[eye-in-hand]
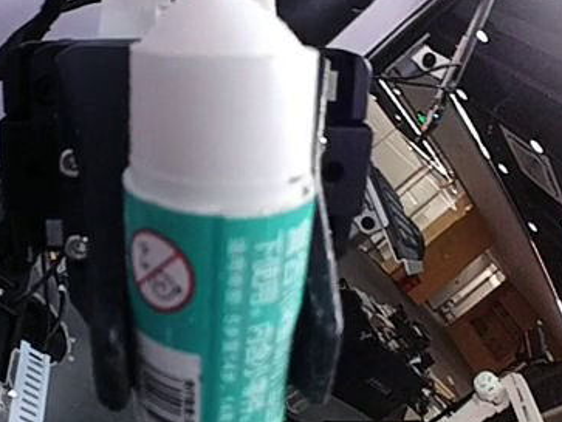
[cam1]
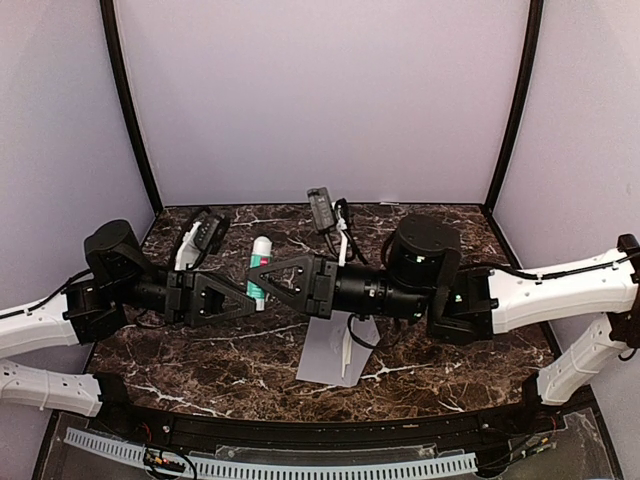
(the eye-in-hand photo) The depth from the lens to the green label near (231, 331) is 2.4 inches.
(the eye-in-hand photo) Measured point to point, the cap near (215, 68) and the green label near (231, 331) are 1.2 inches apart.
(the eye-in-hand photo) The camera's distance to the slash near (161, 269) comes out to 2.2 inches.
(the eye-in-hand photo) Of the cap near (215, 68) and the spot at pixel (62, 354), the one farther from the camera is the spot at pixel (62, 354).
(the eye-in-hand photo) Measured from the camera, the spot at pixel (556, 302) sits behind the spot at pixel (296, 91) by 231.0 inches.
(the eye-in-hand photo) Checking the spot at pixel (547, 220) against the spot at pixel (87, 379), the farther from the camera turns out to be the spot at pixel (547, 220).
